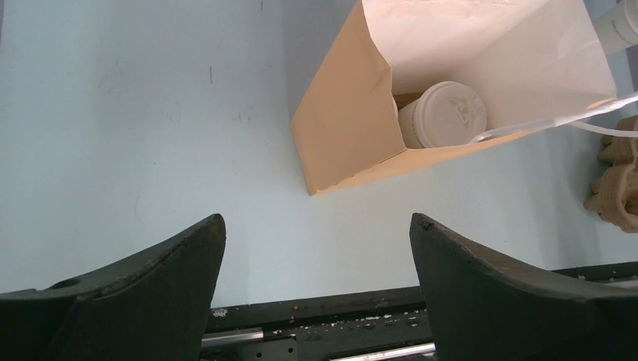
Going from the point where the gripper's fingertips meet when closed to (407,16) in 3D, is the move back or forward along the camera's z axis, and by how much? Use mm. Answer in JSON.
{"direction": "forward", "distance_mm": 131}

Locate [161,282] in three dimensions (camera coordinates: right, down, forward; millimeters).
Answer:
(-44, 28, 88)

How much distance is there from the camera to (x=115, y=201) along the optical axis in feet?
1.311

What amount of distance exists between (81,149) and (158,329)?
40.9cm

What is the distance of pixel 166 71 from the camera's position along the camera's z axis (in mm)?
439

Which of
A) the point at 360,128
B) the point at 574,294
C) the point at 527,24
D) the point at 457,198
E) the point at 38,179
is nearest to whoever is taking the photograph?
the point at 574,294

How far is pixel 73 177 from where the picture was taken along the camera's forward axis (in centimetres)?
39.1

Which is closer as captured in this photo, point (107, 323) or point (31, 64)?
point (107, 323)

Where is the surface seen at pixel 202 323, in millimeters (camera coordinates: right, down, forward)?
(-44, 53, 121)

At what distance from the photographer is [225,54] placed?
0.464m

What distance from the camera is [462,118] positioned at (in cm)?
38.1

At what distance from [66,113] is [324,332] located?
1.435 feet

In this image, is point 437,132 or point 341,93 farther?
point 437,132

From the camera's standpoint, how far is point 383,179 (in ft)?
1.641

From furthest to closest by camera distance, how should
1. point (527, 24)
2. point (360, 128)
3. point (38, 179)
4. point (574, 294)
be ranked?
point (38, 179), point (527, 24), point (360, 128), point (574, 294)

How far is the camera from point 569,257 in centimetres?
57.5

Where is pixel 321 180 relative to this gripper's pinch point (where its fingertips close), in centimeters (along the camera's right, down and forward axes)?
(0.3, -1.9, 25.0)

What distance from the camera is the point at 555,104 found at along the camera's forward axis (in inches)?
12.35

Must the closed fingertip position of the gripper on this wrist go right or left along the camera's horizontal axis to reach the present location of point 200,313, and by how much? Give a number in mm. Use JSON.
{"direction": "left", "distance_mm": 42}

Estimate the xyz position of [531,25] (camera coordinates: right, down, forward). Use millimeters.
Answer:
(209, -156, 317)

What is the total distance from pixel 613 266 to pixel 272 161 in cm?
65.8

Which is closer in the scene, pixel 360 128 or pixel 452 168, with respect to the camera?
pixel 360 128

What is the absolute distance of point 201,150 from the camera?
0.436 meters

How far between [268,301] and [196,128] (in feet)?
0.832

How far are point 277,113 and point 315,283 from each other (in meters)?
0.248

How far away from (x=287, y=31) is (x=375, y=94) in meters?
0.324

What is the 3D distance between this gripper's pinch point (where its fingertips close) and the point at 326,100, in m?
0.198
